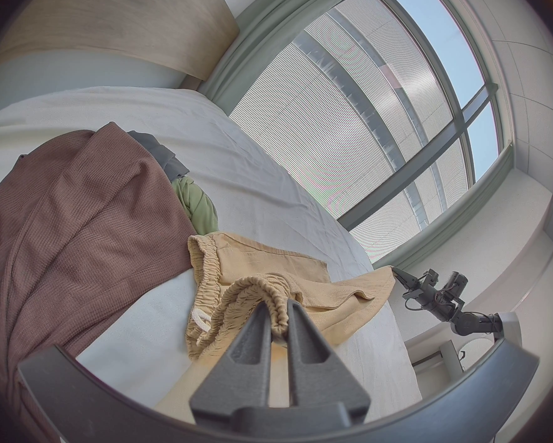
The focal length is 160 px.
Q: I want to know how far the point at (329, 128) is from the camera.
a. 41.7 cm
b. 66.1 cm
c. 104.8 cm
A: c
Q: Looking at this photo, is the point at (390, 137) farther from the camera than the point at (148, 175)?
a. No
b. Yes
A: b
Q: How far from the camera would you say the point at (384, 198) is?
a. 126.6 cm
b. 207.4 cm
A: a
